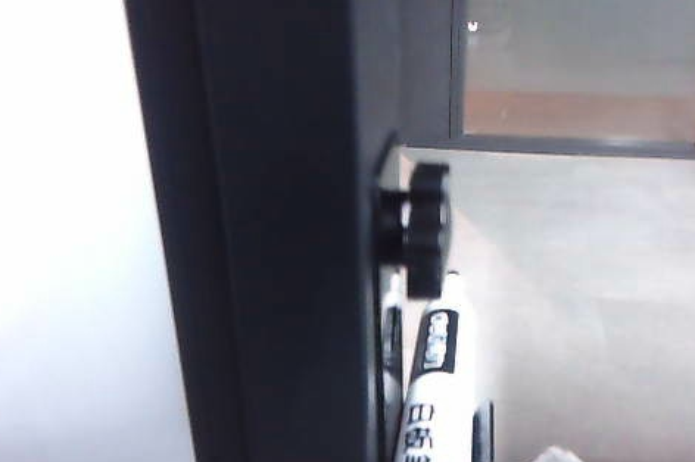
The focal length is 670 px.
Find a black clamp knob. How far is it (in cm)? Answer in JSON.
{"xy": [414, 239], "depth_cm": 9.8}
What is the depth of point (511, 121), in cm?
247.0
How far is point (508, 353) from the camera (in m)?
1.49
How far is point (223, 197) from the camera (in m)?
0.09
